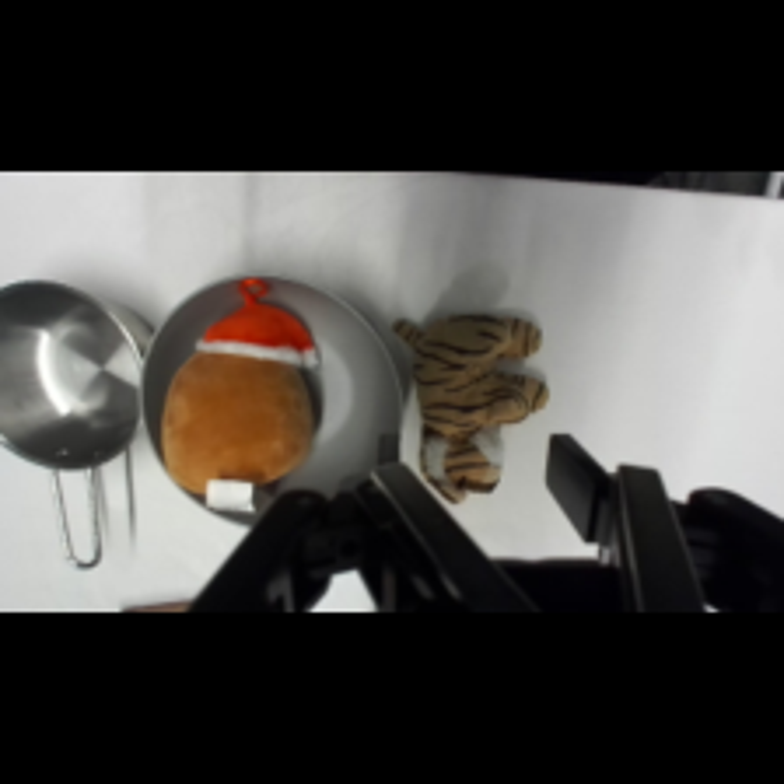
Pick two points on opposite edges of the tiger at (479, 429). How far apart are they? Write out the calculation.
True size ~ 12.4 cm
Opposite edges: (467, 315), (487, 492)
Size in pixels = sqrt((487 - 467)**2 + (492 - 315)**2) = 178 px
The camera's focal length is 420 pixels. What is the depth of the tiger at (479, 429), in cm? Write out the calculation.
Depth = focal length * true size / size in pixels = 420 * 12.4 / 178 = 29.3 cm
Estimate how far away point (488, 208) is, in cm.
30.5
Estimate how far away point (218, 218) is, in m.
0.314
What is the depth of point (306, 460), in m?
0.350
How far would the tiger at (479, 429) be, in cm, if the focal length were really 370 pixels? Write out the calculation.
Depth = focal length * true size / size in pixels = 370 * 12.4 / 178 = 25.8 cm
